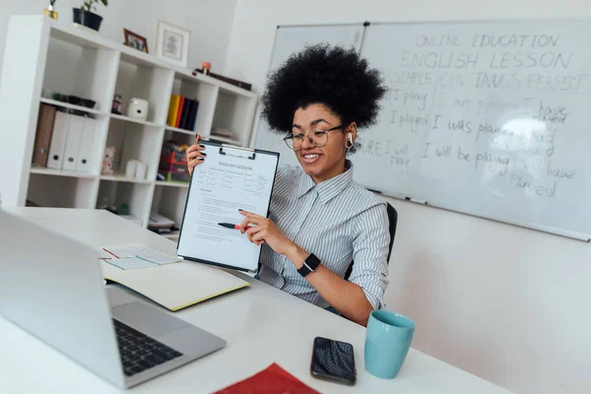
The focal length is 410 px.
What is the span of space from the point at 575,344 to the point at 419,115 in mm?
1334

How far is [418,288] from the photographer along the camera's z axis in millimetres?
2271

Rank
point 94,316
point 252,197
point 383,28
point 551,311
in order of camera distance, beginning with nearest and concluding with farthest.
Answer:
point 94,316 → point 252,197 → point 551,311 → point 383,28

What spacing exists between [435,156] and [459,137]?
0.15 m

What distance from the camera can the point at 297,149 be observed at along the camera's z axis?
4.24ft

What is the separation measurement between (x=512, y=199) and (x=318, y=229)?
4.11 feet

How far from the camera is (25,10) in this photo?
217 centimetres

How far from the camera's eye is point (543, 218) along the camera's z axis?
1.92 metres

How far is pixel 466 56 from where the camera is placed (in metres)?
2.16

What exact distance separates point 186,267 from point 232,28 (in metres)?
2.70

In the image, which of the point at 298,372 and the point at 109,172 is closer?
the point at 298,372

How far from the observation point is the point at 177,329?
0.74 m

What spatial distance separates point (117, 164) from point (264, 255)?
193cm

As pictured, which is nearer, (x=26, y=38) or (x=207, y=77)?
(x=26, y=38)

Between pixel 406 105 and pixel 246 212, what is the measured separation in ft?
5.15

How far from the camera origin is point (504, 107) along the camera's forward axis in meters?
2.03

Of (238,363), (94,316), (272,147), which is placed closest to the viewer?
(94,316)

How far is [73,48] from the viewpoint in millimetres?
2350

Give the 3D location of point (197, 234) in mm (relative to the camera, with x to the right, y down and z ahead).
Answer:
(-267, 103, 1104)

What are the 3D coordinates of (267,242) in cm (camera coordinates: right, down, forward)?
(-7, 12, 108)

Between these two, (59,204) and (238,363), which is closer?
(238,363)

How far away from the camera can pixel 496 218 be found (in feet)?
6.65

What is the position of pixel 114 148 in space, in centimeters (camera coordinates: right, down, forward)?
(-116, -31, 261)
